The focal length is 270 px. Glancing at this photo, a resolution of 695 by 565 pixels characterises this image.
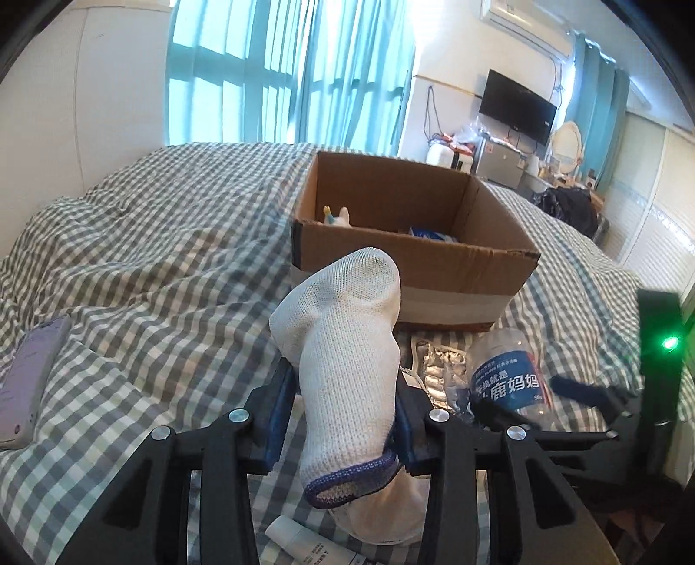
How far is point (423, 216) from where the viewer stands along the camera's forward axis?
1.149ft

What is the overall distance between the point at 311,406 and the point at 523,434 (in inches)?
2.74

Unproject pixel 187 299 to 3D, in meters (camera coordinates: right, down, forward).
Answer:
(-0.140, 0.002, 0.222)

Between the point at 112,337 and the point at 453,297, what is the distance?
300 millimetres

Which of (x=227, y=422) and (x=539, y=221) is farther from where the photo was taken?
(x=539, y=221)

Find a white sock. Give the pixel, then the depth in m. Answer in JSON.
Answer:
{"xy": [348, 343], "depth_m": 0.090}

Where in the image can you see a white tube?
(299, 543)

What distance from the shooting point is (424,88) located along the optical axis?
153.3 centimetres

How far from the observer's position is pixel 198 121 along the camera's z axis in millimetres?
789

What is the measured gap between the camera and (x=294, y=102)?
1.708 meters

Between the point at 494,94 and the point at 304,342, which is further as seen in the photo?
the point at 494,94

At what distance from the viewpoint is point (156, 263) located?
0.240m

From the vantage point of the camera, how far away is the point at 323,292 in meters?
0.106

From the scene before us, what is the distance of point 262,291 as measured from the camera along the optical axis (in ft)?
0.822

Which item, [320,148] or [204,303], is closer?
[204,303]

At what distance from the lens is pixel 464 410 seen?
18.1 cm

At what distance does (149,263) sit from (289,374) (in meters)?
0.241

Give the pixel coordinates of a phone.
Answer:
(30, 382)

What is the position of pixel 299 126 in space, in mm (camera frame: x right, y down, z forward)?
(-316, -1418, 1877)

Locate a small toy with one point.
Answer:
[343,221]

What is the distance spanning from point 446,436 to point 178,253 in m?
0.298

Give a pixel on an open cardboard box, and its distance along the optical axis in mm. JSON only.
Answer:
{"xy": [417, 248], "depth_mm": 177}
